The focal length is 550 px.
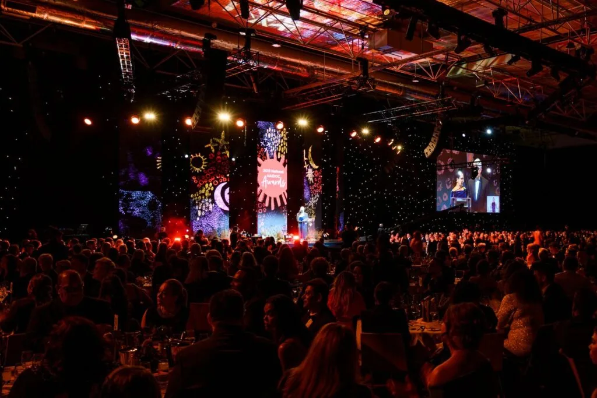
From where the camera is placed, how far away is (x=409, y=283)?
8141 mm

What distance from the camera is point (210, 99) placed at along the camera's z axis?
939 cm

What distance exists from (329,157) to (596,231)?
10712mm

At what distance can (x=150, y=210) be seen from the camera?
49.1ft

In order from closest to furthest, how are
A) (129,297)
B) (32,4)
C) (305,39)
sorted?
(129,297)
(32,4)
(305,39)

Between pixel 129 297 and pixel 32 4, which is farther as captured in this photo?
pixel 32 4

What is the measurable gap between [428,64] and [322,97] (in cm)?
287

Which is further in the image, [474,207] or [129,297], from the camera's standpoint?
[474,207]

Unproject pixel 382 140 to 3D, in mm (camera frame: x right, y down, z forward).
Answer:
(3149, -2179, 20703)

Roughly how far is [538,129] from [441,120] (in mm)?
9446

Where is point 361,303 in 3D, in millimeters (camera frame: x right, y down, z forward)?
(535, 891, 4727)

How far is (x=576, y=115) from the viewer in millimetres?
19578

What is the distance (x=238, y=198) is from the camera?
16.8 m

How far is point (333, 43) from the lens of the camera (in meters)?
12.9

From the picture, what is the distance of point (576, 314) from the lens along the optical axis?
3.97 m

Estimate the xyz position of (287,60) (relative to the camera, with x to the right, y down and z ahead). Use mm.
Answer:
(-243, -2965, 11836)

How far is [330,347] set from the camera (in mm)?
2178

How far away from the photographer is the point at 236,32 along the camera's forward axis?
11.2 meters

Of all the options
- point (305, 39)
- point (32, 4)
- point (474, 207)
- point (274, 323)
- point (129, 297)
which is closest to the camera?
point (274, 323)

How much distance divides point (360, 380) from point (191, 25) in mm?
8831

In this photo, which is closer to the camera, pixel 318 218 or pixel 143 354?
pixel 143 354

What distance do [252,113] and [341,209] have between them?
512 centimetres

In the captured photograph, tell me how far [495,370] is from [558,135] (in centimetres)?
2471
